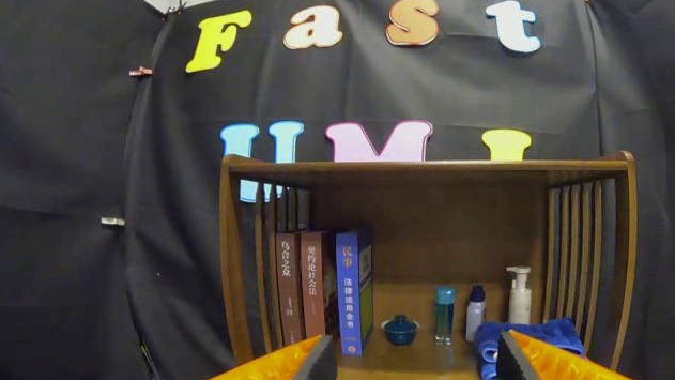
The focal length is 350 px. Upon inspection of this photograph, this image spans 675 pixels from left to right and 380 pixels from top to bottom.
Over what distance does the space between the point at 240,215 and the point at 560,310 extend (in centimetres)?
57.0

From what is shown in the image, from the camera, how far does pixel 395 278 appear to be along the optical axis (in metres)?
0.727

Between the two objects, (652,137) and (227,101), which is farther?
(227,101)

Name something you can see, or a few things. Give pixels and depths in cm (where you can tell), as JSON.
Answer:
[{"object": "wooden cabinet", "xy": [426, 295], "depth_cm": 70.3}, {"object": "desk stand books", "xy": [324, 285], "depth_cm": 60.1}, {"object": "small blue lidded pot", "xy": [400, 329], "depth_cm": 60.0}, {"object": "folded blue towel", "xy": [490, 344]}]

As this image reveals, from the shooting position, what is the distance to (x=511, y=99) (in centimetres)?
98.8

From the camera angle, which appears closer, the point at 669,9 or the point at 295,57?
the point at 669,9

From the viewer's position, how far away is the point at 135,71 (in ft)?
4.199

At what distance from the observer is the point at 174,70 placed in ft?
4.368

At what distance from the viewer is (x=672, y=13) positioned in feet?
1.758

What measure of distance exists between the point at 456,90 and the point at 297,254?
2.615 feet

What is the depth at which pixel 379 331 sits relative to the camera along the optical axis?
2.253ft

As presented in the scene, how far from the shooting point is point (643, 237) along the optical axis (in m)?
0.729

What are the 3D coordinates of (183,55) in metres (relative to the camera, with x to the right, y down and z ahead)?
(-0.717, -0.662, 1.342)

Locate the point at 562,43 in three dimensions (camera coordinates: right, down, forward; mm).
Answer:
(780, -630, 976)

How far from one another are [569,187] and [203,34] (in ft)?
5.032

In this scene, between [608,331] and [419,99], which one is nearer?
[608,331]

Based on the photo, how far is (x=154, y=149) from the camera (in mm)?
1265

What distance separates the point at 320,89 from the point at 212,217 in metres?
0.621
